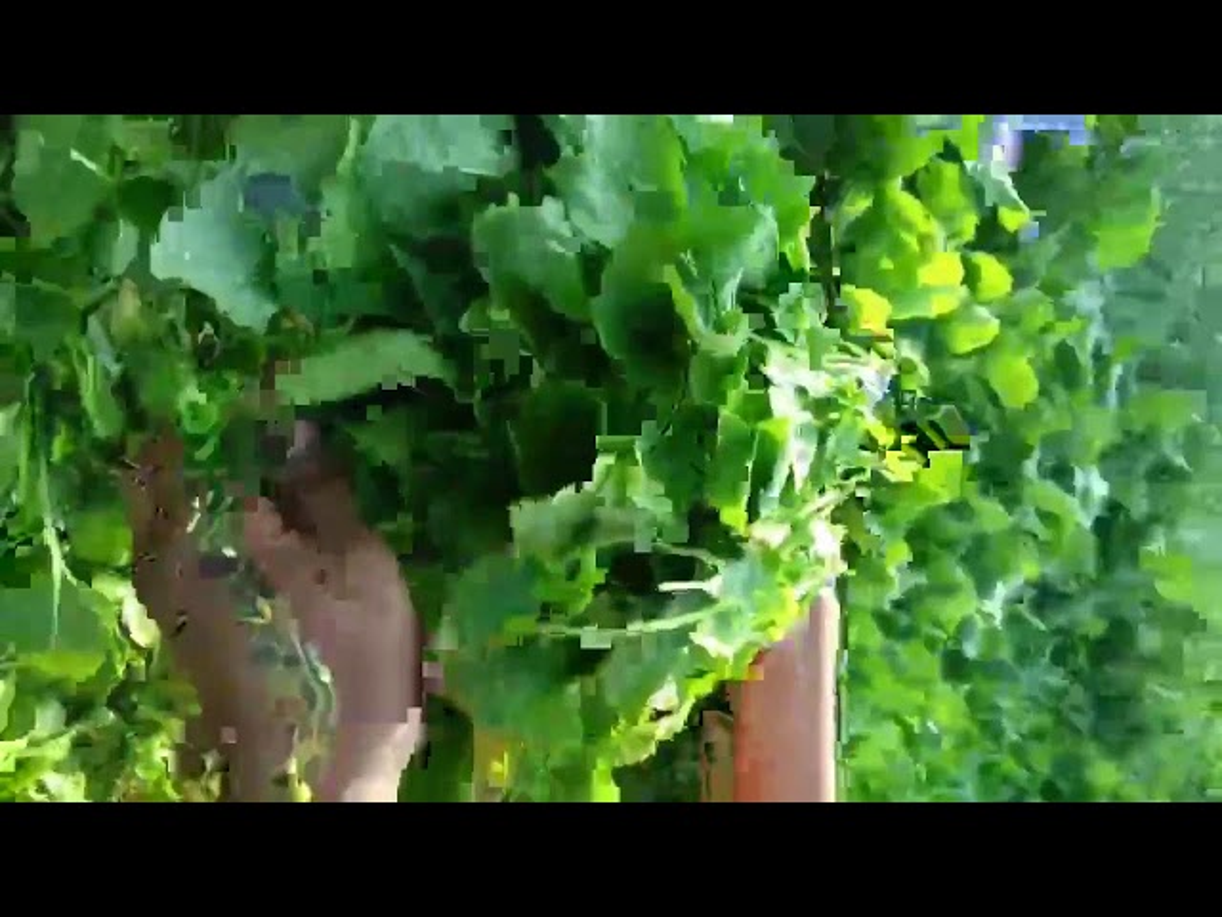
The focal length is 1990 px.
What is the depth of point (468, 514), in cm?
74.7
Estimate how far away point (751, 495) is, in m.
0.717
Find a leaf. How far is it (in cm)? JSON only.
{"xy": [361, 367], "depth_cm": 72.9}
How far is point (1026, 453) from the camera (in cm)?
98.1
